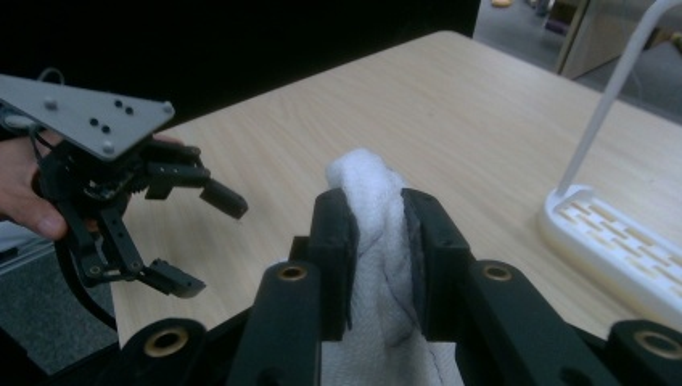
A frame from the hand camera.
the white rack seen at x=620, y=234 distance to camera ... 28.7 cm
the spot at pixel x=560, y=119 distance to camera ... 41.7 cm
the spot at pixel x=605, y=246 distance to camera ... 27.9 cm
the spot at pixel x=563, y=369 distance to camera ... 4.9 cm
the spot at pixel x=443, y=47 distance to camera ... 56.5 cm
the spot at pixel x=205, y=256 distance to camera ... 31.6 cm
